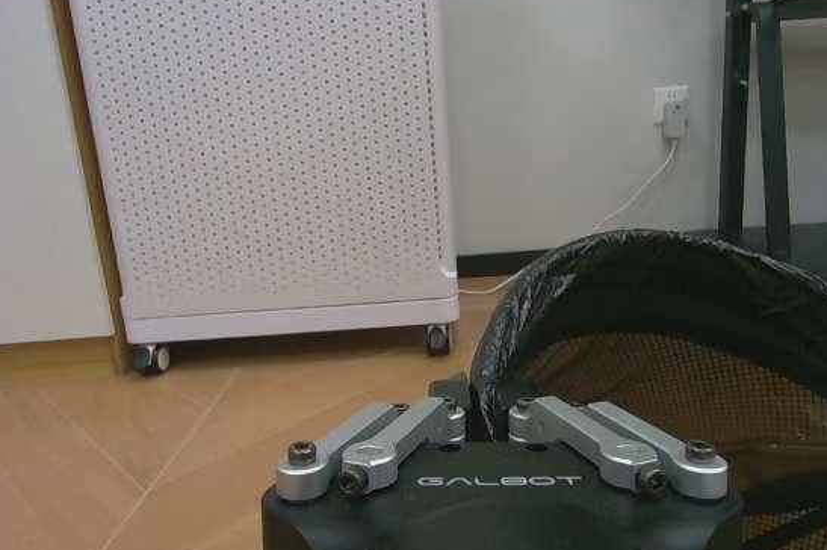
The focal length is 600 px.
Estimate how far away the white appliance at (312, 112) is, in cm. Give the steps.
True size ~ 53.7 cm
Edges: (93, 128), (443, 104)
Size in the image = sqrt((443 - 93)**2 + (128 - 104)**2) = 351 px
Depth = focal length * true size / size in the image = 600 * 53.7 / 351 = 91.8 cm
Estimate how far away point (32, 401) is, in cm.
91.7
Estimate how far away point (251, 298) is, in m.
0.971
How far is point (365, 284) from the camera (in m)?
0.972
